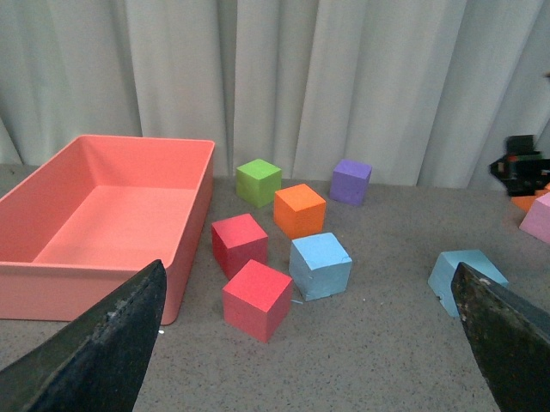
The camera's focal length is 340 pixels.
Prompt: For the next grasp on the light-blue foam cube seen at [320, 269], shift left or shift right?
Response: My answer: right.

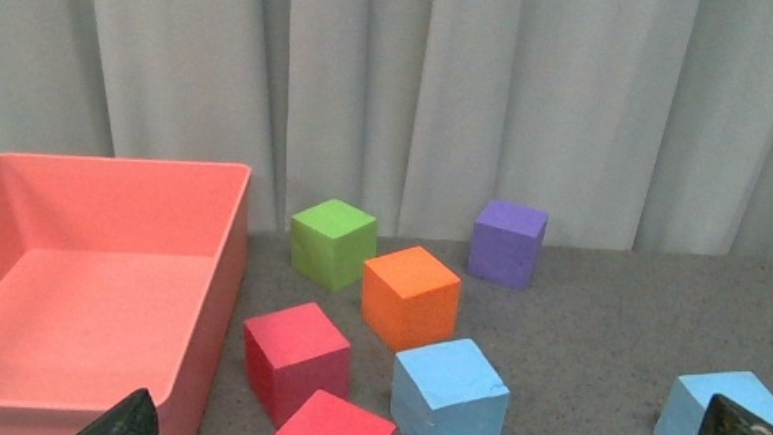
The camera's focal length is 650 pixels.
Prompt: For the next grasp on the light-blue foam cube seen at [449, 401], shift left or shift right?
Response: My answer: right.

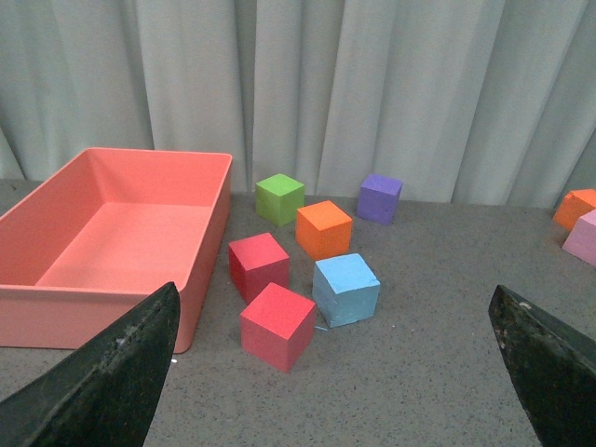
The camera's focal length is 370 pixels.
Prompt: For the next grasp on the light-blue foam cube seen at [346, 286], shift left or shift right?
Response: My answer: right.

